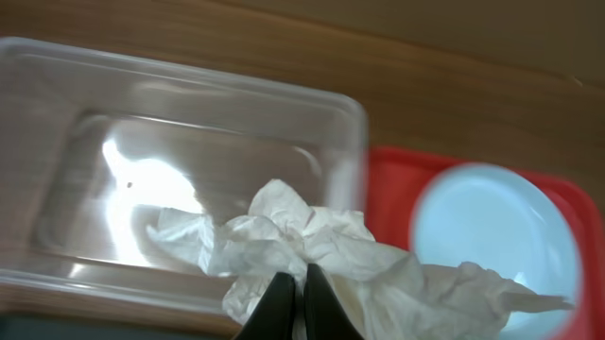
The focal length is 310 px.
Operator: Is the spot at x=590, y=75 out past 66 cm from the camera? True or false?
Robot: false
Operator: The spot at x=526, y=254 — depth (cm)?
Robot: approx. 34.2 cm
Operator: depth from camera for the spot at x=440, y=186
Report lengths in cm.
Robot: approx. 34.7 cm
